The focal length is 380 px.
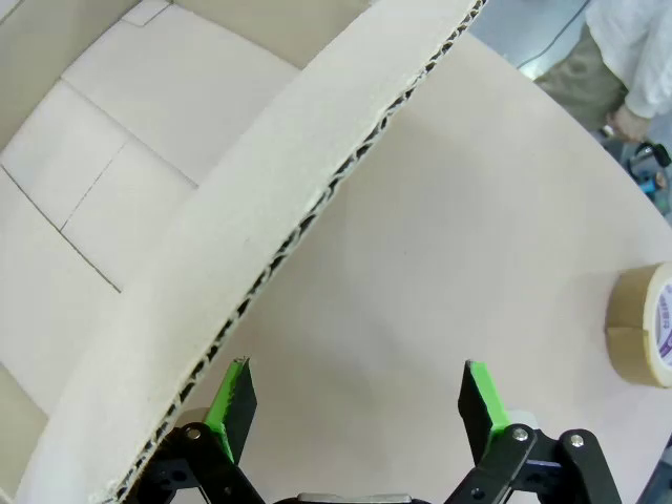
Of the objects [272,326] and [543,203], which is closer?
[272,326]

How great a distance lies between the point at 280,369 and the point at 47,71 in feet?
1.089

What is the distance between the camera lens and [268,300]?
0.250 meters

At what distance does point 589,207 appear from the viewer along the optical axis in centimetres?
29.4

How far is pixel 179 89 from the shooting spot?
268mm

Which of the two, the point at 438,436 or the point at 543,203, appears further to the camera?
the point at 543,203

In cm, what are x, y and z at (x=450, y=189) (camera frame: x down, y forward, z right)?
(-5.5, 27.9, 8.7)

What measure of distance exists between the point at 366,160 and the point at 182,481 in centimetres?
23.9

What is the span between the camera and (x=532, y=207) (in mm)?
285

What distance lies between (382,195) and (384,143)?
1.68 inches

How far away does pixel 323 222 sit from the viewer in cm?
26.3

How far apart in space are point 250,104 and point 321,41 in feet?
0.242

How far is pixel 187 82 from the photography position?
10.61 inches

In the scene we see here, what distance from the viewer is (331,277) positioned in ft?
0.846

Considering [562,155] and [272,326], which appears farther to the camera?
[562,155]

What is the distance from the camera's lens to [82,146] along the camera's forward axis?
25.1 centimetres

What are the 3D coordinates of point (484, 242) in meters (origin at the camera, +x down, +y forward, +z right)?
(-0.015, 0.275, 0.112)
